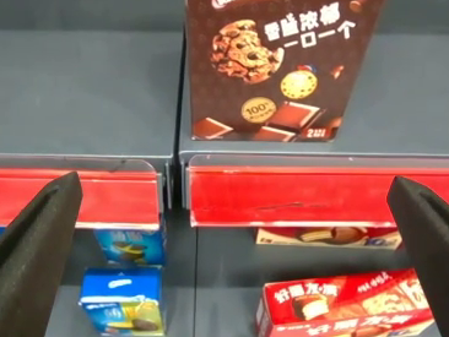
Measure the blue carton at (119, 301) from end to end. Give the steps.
Actual span ≈ 9.6 cm
Opposite edges: (80, 301), (160, 301)
Span in pixels = 160 - 80 = 80 px
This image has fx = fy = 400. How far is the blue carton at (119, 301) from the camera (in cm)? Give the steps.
Distance = focal length × actual span / span in pixels = 400 × 9.6 / 80 = 48.0 cm
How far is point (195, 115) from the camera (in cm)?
24.0
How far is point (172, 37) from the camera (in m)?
0.34
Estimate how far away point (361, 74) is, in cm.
29.3
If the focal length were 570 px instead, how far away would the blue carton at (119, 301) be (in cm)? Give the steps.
Distance = focal length × actual span / span in pixels = 570 × 9.6 / 80 = 68.4 cm
